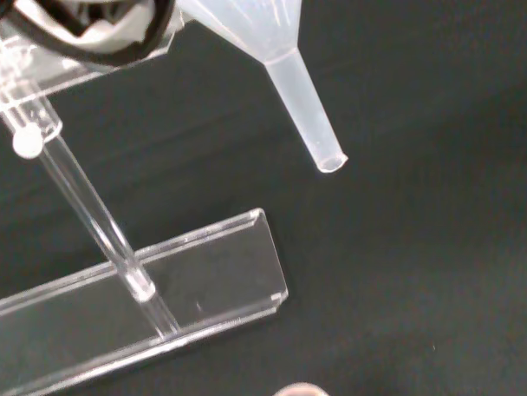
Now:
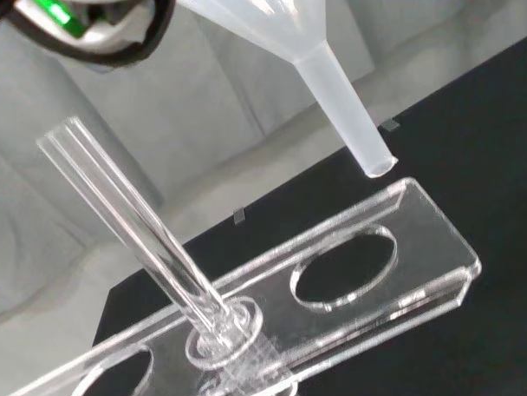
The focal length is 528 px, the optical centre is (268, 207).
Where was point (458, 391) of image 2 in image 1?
[222, 201]
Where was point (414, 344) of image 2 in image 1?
[203, 172]
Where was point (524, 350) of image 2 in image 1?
[277, 177]
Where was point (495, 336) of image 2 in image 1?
[261, 168]
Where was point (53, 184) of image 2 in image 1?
out of view
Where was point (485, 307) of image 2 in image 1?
[262, 149]
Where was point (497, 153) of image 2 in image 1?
[314, 41]
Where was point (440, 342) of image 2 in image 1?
[222, 171]
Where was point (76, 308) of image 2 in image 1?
out of view
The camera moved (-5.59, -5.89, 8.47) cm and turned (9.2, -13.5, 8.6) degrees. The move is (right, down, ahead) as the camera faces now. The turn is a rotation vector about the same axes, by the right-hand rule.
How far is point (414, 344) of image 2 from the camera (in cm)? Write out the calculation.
Same point in image 1: (203, 172)
Lens distortion: small
Without the rotation = (203, 172) rotated by (-9.2, 13.5, -8.6) degrees = (330, 258)
Disparity in y = 258 - 344 = -86 px
Pixels from centre = 258 - 207 = 51 px
Depth = (focal length * move down - pixels from centre * move ahead) / disparity = (528 * (-5.89) - 51 * 8.47) / (-86) = (-3109.92 - 431.97) / (-86) = -3541.89 / (-86) = 41.2 cm
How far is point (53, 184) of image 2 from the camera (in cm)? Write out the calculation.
Same point in image 1: out of view, so can't triangulate
Estimated depth ~ 102.4 cm
